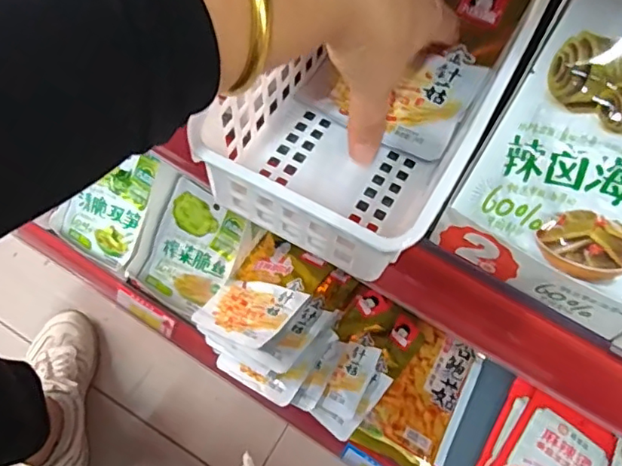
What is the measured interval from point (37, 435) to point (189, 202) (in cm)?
29.8

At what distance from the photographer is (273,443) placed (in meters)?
0.80

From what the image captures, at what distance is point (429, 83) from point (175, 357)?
62.8 cm

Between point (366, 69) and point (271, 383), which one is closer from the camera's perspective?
point (366, 69)

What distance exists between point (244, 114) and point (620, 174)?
0.670 ft

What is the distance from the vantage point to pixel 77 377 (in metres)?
0.77

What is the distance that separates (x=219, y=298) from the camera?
62.1cm

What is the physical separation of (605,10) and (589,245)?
12.4 centimetres

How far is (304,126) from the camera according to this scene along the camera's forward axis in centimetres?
35.1

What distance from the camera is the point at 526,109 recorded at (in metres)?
0.31

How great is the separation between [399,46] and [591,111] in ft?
0.37

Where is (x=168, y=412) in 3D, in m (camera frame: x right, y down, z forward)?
(-0.206, 0.259, 0.815)

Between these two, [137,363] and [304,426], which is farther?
[137,363]

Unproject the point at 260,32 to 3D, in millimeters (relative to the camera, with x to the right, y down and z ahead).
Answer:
(-19, -76, 214)

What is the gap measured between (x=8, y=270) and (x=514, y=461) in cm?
77.9

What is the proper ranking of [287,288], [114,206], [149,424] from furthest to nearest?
[149,424] → [114,206] → [287,288]

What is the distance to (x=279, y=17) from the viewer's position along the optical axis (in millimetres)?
219

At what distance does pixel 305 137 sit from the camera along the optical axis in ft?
1.14

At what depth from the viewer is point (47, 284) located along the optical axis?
92.7cm

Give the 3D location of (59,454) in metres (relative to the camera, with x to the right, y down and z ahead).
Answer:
(-0.311, 0.274, 0.697)

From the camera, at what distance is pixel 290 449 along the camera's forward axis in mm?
799

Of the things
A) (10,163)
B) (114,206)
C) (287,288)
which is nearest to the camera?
(10,163)

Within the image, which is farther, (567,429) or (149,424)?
(149,424)
